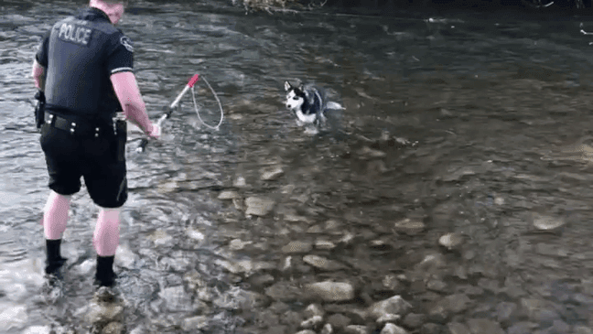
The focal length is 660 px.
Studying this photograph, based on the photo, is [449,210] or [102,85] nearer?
[102,85]

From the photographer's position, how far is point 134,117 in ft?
17.8

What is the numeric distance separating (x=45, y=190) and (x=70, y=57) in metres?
3.31

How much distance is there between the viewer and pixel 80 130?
5.38 metres

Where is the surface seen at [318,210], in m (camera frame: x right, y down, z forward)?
(0.25, 0.52, 7.77)

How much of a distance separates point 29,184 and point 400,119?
591cm

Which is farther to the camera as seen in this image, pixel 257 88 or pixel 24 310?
pixel 257 88

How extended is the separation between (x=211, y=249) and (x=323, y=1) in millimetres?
16765

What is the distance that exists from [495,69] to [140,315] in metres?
11.1

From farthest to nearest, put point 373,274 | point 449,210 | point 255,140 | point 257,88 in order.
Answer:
1. point 257,88
2. point 255,140
3. point 449,210
4. point 373,274

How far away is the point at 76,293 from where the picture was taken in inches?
232

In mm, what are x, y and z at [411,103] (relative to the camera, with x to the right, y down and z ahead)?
(2087, -1147, 11914)

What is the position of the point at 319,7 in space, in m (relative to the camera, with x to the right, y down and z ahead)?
(0.77, -5.28, 21.73)

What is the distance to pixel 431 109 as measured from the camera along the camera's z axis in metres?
11.6

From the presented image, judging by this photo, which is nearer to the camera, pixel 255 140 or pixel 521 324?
pixel 521 324

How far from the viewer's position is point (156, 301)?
5.84 m

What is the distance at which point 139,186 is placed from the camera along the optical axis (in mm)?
8281

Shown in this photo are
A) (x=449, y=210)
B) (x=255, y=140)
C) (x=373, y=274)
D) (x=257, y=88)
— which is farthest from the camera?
(x=257, y=88)

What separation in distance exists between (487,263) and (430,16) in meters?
15.5

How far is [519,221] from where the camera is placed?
7.43 meters

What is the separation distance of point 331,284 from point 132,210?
2.69 m

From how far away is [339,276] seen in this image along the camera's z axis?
6.34 m

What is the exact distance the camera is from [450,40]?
56.8 ft
